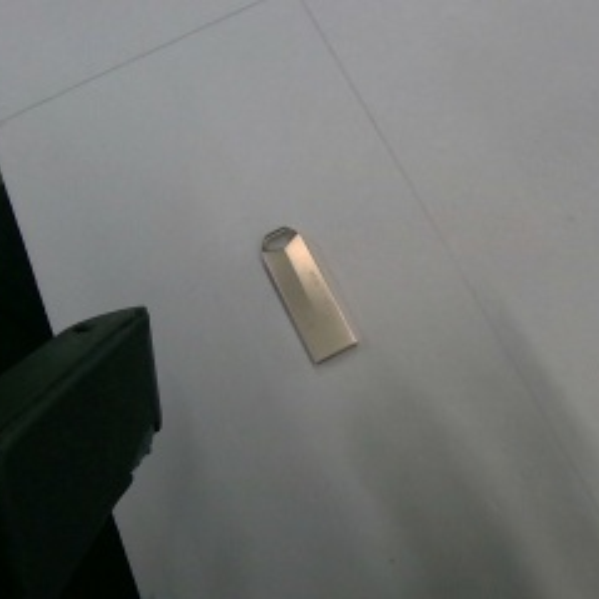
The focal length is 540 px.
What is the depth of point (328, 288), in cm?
14.9
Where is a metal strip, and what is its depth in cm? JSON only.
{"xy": [325, 333], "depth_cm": 14.5}
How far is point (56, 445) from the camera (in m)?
0.063
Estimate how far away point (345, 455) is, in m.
0.138
